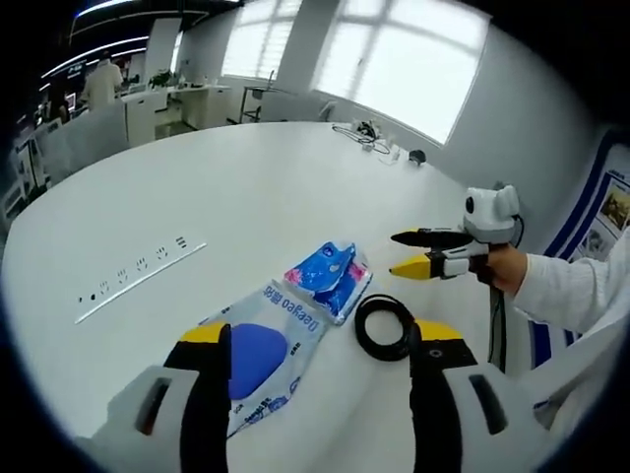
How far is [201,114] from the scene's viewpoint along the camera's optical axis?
238.5 centimetres

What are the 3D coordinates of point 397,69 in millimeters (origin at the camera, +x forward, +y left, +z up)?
(1530, -788, 1695)

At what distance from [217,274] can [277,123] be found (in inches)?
38.00

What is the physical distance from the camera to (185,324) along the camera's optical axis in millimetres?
208

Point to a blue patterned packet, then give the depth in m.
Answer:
(331, 279), 0.313 m

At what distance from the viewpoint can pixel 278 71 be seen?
88.44 inches

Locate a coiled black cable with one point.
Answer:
[386, 327]

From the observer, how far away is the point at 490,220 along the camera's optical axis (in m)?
0.193

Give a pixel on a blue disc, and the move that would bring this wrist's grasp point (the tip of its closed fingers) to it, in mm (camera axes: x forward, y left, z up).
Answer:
(258, 356), offset (80, 70, -92)

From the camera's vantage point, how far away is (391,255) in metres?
0.431

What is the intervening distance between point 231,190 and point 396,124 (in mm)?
1964

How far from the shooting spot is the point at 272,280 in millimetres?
286

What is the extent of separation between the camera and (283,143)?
76.0cm

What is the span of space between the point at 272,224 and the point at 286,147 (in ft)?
1.506

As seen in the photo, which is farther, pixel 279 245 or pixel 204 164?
pixel 204 164

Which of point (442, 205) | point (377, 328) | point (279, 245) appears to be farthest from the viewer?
point (442, 205)

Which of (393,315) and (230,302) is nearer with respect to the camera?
(230,302)

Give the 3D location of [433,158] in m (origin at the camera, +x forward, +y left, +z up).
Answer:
(1.734, -1.114, 0.748)

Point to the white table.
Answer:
[247, 186]

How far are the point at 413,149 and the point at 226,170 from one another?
6.230ft

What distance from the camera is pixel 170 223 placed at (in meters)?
0.317
